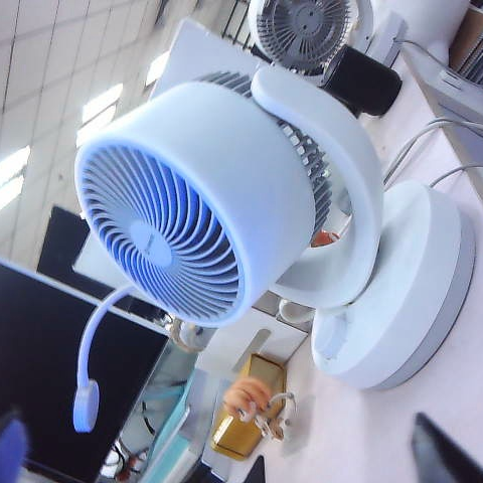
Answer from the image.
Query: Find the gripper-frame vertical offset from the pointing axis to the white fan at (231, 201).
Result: Down by 63 mm
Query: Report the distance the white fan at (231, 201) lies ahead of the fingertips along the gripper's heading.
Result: 225 mm
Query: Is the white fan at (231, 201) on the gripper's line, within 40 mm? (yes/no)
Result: No
